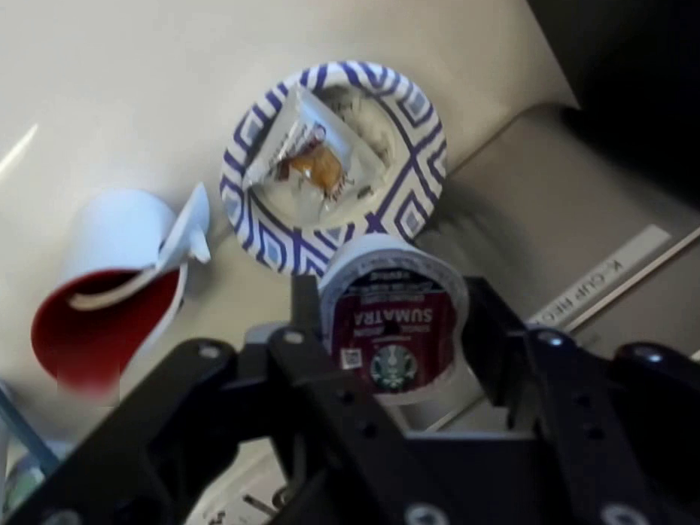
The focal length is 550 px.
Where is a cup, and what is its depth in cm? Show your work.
Position in the image: (86, 335)
Edge pixels: (58, 380), (163, 202)
Apparent size = √((163 - 58)² + (380 - 202)²) = 207 px
True size ≈ 12.6 cm
Depth = focal length × true size / apparent size = 550 × 12.6 / 207 = 33.5 cm
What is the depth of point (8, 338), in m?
0.404
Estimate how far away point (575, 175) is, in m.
0.332
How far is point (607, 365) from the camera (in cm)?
12.3
